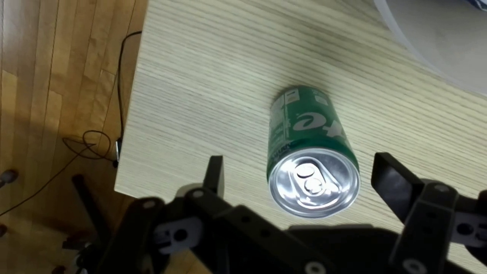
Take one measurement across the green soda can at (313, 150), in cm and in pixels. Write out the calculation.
Physical size ≈ 4.9 cm
Edges: (268, 157), (350, 146)
Size in pixels = √((350 − 268)² + (157 − 146)²) = 83 px
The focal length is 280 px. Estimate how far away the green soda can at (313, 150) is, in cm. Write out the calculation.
Distance from the camera = focal length × physical size / size in pixels = 280 × 4.9 / 83 = 16.5 cm
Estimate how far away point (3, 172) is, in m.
1.296
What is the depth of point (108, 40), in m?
0.971
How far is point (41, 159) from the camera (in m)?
1.263
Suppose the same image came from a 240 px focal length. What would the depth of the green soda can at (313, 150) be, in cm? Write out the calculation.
Distance from the camera = focal length × physical size / size in pixels = 240 × 4.9 / 83 = 14.2 cm
